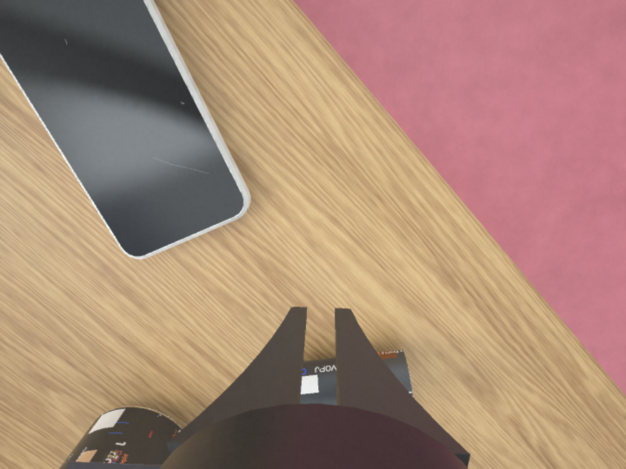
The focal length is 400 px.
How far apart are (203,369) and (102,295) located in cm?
6.9

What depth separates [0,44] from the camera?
169 millimetres

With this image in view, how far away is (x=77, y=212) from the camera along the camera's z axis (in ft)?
0.660

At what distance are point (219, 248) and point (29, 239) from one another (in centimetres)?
10.0

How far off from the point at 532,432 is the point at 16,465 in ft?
1.070

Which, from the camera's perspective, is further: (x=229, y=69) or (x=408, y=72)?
(x=408, y=72)

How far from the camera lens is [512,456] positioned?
0.776 feet

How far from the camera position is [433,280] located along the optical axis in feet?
0.665

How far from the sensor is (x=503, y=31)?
0.710 metres

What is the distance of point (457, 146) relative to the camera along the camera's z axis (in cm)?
77.8

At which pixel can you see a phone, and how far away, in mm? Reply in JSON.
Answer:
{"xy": [124, 117], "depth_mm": 176}

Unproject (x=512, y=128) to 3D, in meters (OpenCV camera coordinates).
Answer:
(0.383, -0.203, 0.762)

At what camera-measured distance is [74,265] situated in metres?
0.211

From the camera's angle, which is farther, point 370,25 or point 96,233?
point 370,25

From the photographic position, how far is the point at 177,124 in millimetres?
176

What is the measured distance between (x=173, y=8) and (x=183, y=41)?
1.3 centimetres

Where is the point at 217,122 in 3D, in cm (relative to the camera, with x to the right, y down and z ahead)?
(-4.4, -5.2, 18.3)

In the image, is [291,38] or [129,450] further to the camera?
[129,450]
